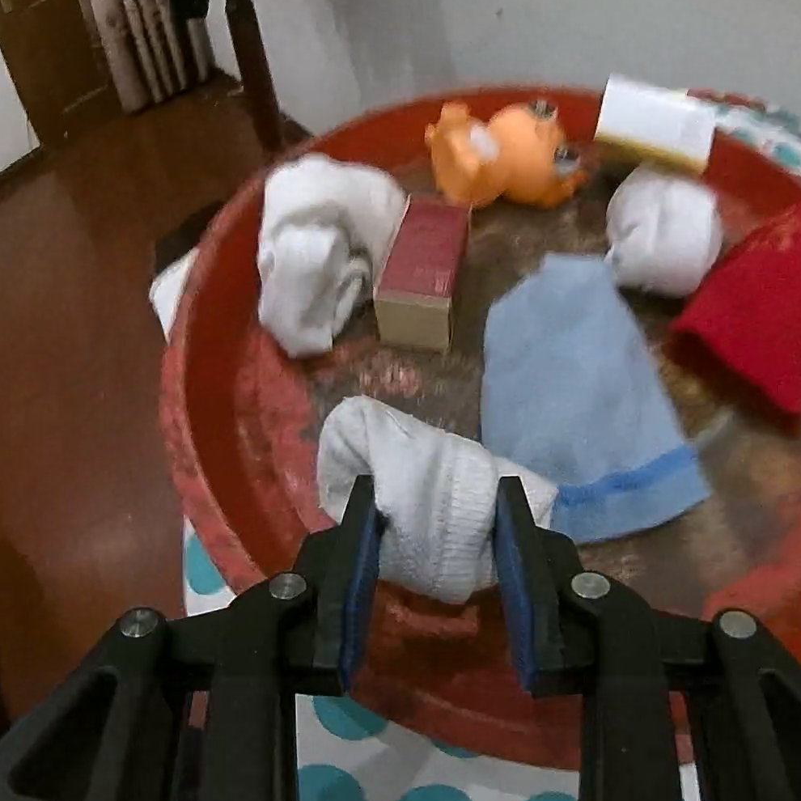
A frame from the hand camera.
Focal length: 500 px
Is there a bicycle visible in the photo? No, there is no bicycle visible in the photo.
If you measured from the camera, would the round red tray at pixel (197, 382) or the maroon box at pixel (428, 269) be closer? the round red tray
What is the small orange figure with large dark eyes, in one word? Toy
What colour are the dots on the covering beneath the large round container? Teal
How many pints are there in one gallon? Eight pints
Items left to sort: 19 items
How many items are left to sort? There are 19 items left to sort.
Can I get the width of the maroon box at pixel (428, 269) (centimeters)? 3 cm
